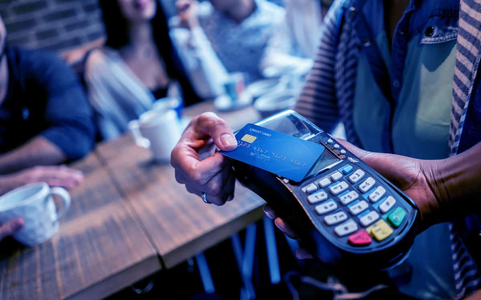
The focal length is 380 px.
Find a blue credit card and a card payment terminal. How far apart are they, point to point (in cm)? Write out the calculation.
Blue credit card: at (275, 151), depth ≈ 31.3 cm
Card payment terminal: at (336, 203), depth ≈ 28.7 cm
Difference across the image ≈ 5.9 cm
Depth difference = 31.3 - 28.7 = 2.6 cm
Distance = sqrt(difference across the image^2 + depth difference^2) = sqrt(5.9^2 + 2.6^2) = 6.4 cm
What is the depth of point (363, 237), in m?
0.27
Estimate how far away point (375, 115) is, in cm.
40.9
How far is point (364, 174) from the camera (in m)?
0.30
